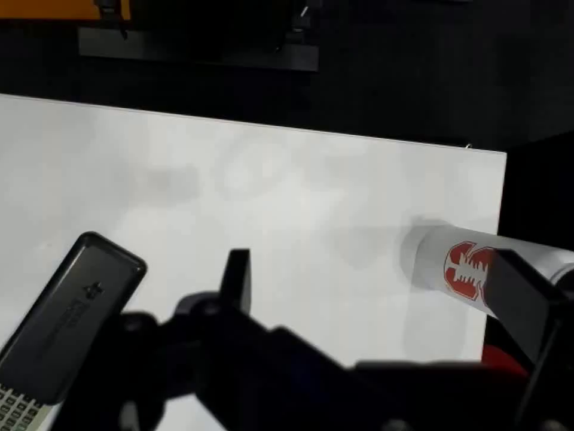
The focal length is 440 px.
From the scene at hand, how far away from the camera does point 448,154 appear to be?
1.972 feet

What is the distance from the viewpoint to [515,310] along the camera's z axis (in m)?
0.14

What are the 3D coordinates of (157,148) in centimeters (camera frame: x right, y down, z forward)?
(-15.1, -7.8, 51.3)

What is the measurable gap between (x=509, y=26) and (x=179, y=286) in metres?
1.39

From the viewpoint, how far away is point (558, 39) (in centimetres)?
144.9

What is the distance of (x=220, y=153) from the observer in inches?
20.86

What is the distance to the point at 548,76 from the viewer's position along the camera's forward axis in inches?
57.22

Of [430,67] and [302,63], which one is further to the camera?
[430,67]

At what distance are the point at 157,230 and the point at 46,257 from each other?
125 millimetres

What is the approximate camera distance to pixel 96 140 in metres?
0.50

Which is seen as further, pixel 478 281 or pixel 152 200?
pixel 152 200

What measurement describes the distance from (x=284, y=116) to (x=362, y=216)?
0.76 metres

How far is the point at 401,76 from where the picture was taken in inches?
52.74

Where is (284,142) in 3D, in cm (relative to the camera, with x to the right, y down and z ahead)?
(-0.3, -9.0, 54.6)

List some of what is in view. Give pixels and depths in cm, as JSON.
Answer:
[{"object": "black case", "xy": [69, 318], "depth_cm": 49.8}, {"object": "bottle", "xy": [434, 258], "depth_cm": 56.5}]

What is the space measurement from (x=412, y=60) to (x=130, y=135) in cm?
107.8

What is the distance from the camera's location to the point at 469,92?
139.6 centimetres
